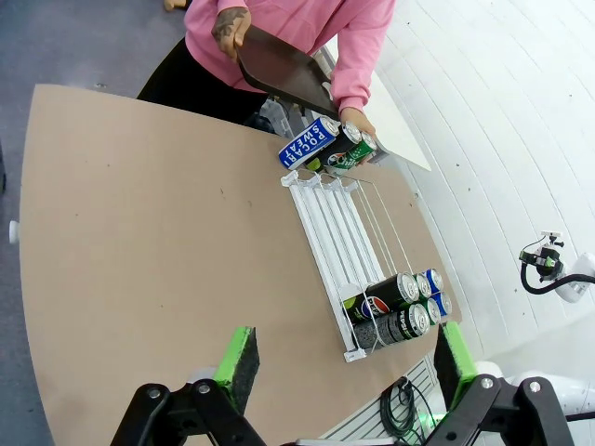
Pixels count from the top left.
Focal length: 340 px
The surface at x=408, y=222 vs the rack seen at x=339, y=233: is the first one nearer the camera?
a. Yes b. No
b.
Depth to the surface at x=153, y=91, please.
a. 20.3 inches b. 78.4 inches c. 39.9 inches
c.
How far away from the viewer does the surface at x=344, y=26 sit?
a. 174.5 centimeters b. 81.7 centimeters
b.
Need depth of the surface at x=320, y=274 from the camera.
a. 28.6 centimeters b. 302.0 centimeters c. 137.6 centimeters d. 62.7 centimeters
d.
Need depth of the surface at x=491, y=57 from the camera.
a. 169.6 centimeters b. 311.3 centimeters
a.
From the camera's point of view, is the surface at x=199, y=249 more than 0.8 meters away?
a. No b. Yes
a.
